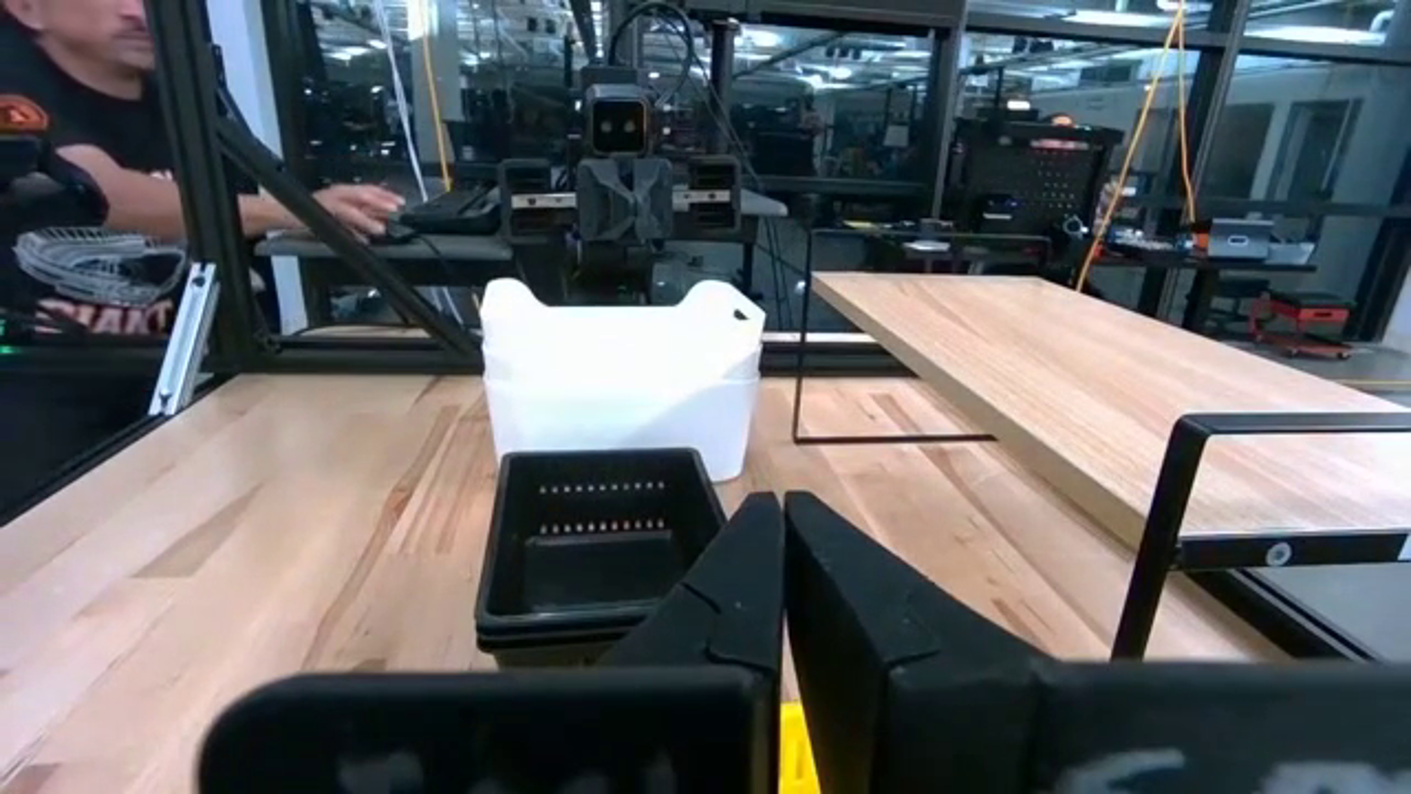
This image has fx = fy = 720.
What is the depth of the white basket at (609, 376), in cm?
51.3
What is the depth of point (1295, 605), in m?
0.409
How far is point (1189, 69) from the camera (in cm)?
357.8
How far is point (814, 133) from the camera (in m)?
3.492
